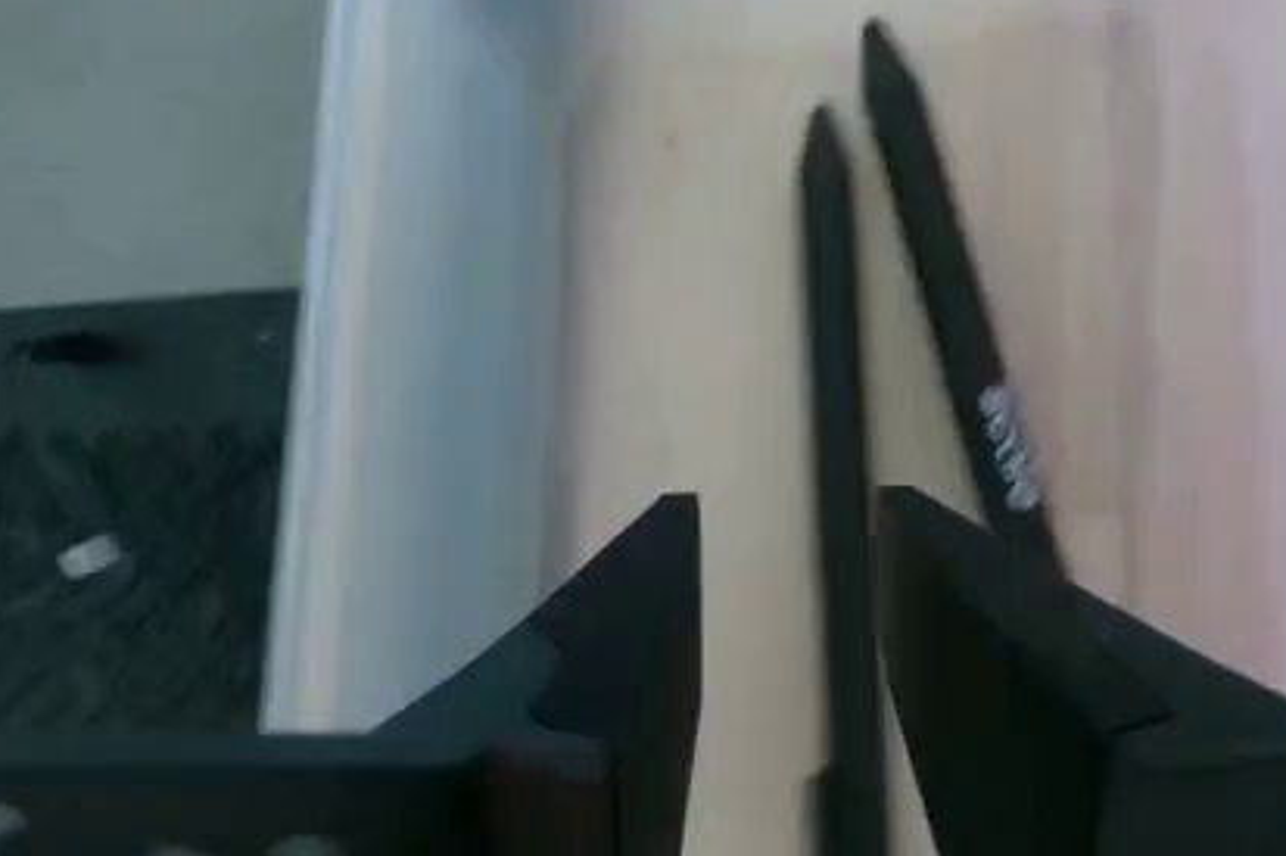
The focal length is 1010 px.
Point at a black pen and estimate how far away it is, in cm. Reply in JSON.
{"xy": [898, 110], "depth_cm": 16.2}
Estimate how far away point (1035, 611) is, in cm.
7.5
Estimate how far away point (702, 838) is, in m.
0.154
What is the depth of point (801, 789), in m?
0.152
